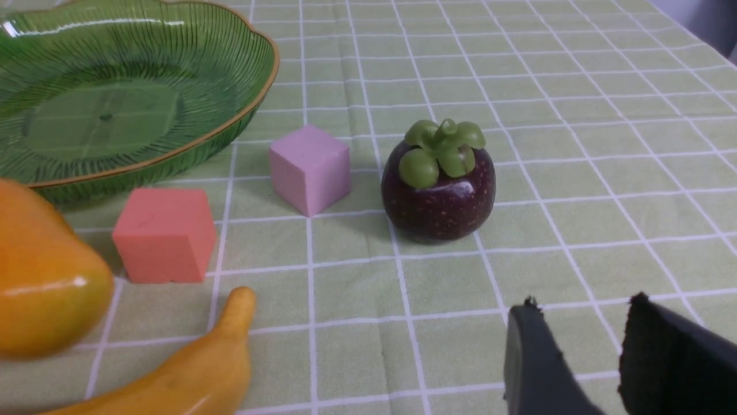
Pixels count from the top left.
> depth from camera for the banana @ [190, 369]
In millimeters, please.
About 197 millimeters from the camera.
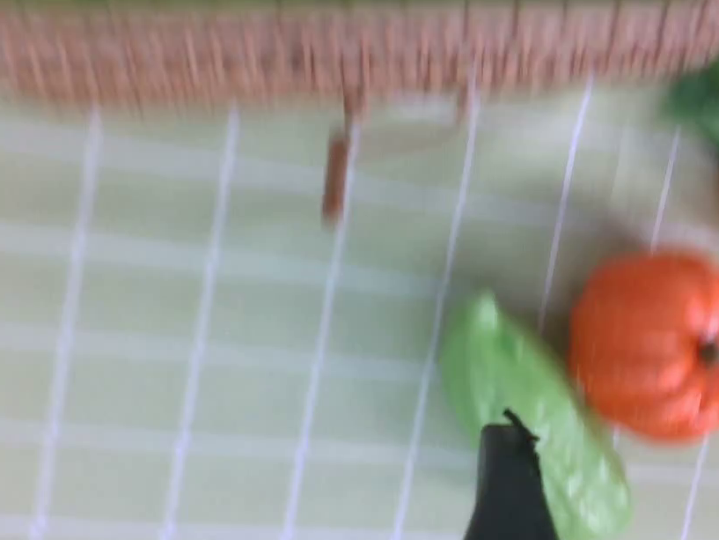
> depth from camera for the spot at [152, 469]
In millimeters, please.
About 312 millimeters from the camera.
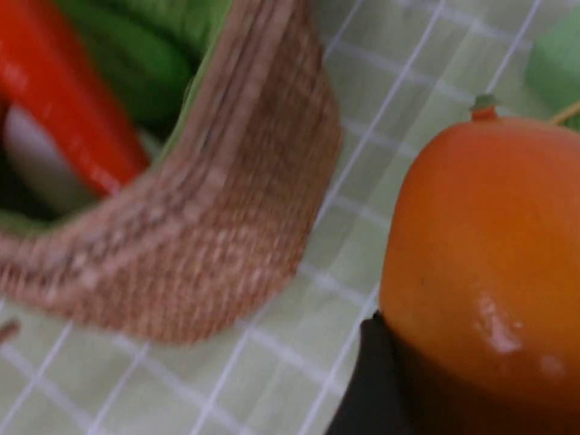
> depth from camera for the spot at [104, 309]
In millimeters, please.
About 206 millimeters from the camera.
